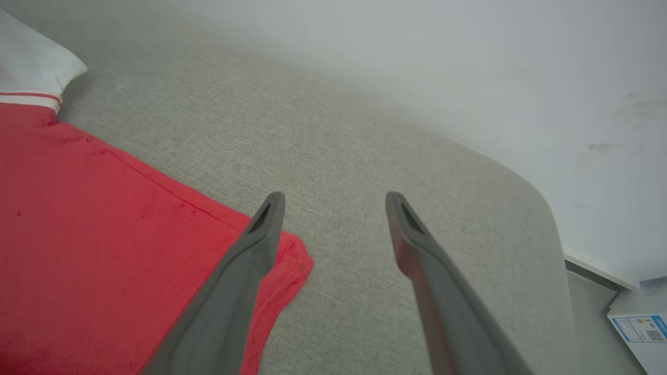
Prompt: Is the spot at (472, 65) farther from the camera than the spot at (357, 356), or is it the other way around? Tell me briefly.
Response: It would be the spot at (472, 65).

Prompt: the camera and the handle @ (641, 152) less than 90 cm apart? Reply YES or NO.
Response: There isn't a handle in this view.

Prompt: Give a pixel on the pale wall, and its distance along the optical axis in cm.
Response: (468, 62), 42.3 cm

